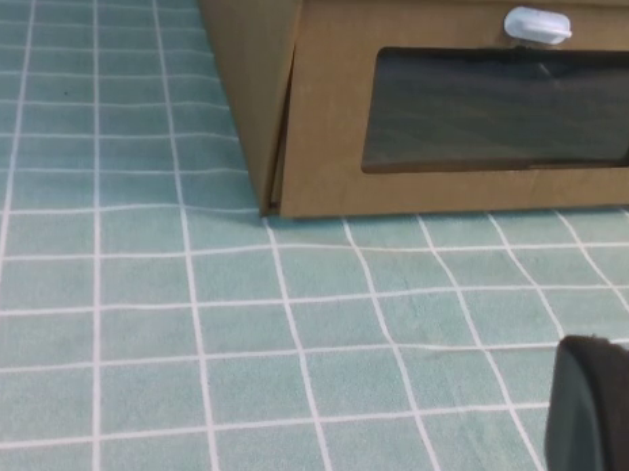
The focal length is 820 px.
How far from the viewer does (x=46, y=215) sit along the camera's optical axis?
1.464ft

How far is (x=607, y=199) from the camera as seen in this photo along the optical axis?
0.518m

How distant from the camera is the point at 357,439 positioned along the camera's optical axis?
0.359m

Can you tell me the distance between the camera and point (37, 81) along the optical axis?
1.811 feet

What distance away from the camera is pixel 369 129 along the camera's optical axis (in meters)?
0.442

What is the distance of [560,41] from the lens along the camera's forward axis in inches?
16.91

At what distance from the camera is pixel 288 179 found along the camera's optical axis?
1.438ft

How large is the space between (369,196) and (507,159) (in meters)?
0.086

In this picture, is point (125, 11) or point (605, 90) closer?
point (605, 90)

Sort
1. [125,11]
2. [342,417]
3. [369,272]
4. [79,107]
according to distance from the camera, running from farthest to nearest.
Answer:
[125,11]
[79,107]
[369,272]
[342,417]

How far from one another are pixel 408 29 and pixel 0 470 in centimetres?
27.1

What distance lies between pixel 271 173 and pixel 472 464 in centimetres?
18.3

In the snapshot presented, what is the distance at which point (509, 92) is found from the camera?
1.486 ft

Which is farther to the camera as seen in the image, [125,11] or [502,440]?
[125,11]

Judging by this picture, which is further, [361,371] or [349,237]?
[349,237]

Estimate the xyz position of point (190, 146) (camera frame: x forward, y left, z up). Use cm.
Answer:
(51.6, 7.8, 5.6)

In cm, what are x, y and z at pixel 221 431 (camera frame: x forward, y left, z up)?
(35.2, 3.9, -8.3)

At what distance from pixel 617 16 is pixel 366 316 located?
0.675 ft

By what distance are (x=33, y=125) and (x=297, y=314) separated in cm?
22.2

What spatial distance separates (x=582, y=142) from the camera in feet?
1.603

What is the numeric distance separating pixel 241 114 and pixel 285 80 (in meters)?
0.106

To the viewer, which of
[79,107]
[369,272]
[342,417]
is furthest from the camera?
[79,107]

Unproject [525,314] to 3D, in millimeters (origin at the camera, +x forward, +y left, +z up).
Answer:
(436, -111, -42)
